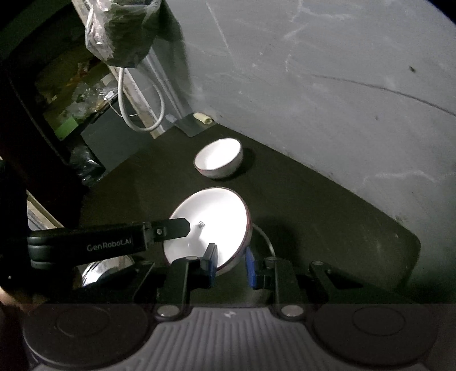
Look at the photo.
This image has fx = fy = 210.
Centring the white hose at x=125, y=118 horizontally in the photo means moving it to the right.
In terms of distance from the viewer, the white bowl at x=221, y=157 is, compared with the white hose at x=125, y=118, closer.
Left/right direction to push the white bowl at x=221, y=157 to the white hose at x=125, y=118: left.
